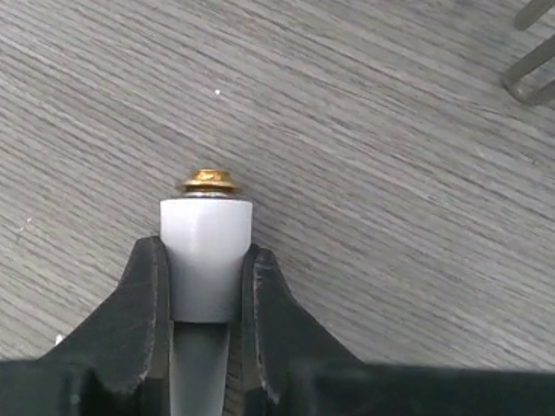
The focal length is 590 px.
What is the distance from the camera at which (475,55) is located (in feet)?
0.550

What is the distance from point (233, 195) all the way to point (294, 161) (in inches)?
0.99

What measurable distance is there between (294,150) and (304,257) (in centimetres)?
2.9

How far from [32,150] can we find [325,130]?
0.262 feet

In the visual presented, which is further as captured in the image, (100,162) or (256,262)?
(100,162)

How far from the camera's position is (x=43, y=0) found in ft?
0.534

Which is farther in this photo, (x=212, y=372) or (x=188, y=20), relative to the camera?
(x=188, y=20)

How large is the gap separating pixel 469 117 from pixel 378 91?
25mm

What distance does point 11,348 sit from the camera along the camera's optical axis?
0.146 m

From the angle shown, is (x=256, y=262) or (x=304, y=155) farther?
(x=304, y=155)

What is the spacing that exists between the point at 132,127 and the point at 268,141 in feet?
0.122

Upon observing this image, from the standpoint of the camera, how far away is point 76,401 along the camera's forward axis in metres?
0.040

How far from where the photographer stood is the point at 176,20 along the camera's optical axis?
16.4cm

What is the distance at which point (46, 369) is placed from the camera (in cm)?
3.9

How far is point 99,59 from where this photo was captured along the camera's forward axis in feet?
0.528

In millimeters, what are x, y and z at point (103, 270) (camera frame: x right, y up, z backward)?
(-45, -16, -151)

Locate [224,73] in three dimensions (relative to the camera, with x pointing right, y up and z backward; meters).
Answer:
(-0.015, 0.037, -0.162)

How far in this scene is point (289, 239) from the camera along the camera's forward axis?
15.6 centimetres

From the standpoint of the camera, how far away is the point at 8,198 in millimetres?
153

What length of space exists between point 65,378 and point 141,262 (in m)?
0.088

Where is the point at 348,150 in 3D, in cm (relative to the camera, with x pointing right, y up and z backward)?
(1.9, 1.5, -16.1)
